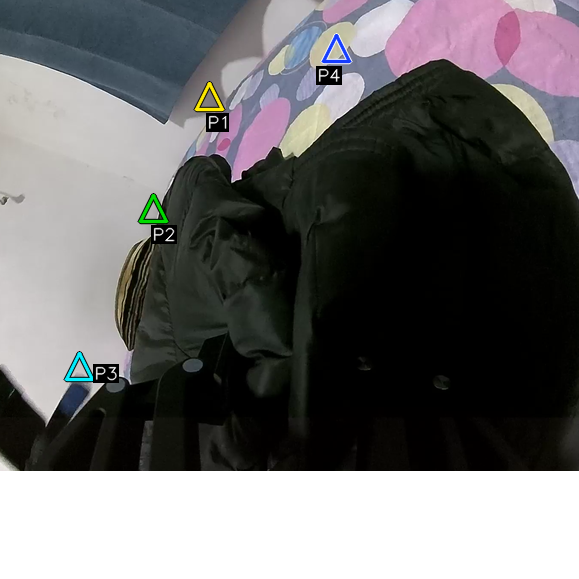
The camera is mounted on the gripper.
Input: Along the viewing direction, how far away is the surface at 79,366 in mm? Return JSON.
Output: {"estimate_mm": 806}
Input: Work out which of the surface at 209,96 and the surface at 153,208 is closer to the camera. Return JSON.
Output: {"estimate": "surface at 209,96"}
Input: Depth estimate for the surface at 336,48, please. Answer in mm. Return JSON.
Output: {"estimate_mm": 313}
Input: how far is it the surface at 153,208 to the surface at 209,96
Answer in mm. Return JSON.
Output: {"estimate_mm": 736}
